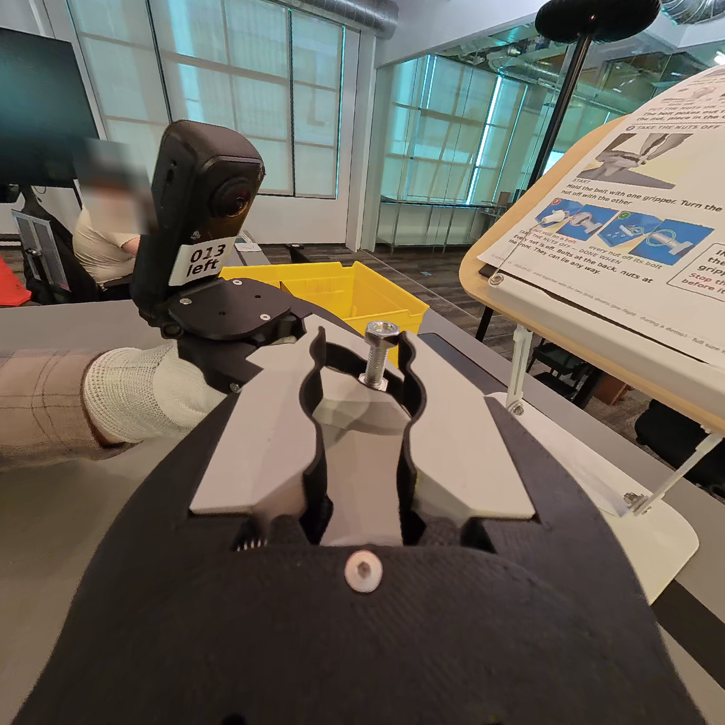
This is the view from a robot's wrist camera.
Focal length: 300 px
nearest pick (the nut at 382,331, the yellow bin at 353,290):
nut
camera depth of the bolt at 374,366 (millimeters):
157
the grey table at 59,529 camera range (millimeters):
229
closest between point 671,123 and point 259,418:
point 259,418
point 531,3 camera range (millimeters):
2322
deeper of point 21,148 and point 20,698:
point 21,148
